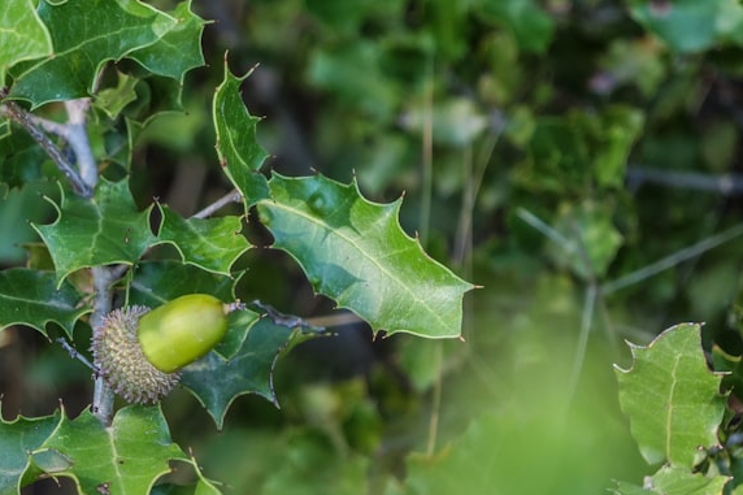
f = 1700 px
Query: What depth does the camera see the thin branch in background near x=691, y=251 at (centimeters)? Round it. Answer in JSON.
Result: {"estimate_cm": 44}
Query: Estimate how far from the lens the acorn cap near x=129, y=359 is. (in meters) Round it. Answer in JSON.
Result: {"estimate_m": 0.32}
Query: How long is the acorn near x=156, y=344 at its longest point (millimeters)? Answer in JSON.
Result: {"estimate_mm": 28}
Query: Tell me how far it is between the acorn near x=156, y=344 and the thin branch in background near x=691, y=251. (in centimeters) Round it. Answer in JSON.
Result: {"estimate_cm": 19}
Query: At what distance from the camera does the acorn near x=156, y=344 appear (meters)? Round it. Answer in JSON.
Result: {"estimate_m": 0.32}
